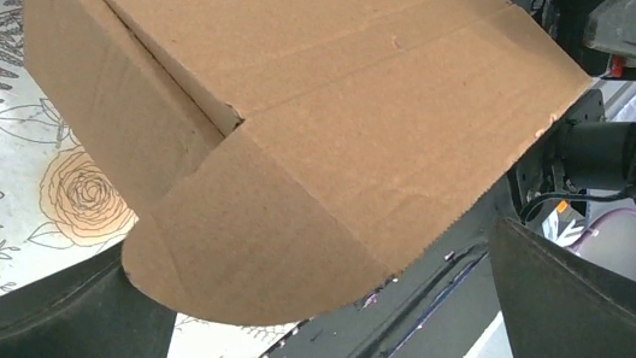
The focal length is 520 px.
The TCP must translate sideways to align with the cardboard near (300, 87), by 11 mm to the left.
To be level with the cardboard near (300, 87), the gripper must still advance 17 mm.
